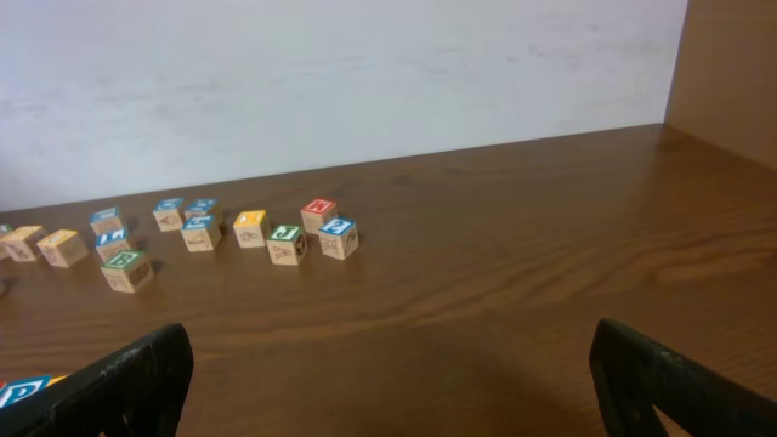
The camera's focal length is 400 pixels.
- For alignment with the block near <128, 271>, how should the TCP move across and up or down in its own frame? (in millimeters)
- 255 mm to the left; 138 mm down
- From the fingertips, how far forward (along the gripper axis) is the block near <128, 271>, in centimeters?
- About 25.5 cm
